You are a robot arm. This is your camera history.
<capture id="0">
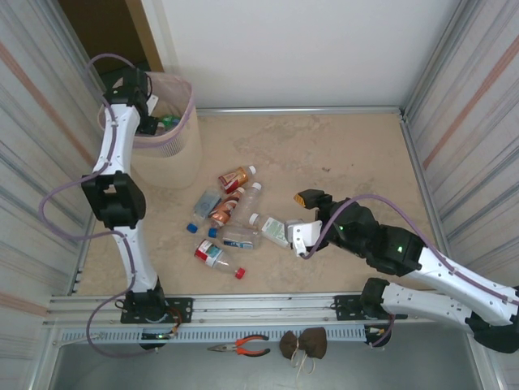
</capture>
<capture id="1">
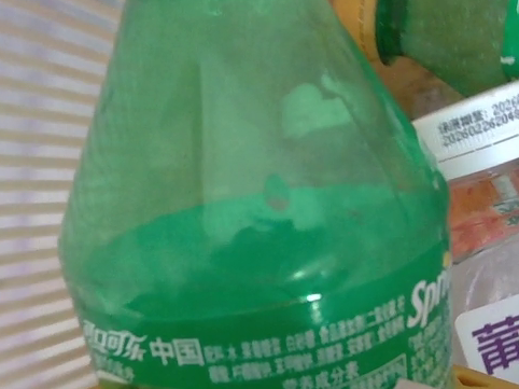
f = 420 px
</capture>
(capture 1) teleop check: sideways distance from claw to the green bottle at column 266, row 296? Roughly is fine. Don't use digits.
Left: four millimetres.
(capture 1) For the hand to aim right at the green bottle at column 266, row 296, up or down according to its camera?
Up.
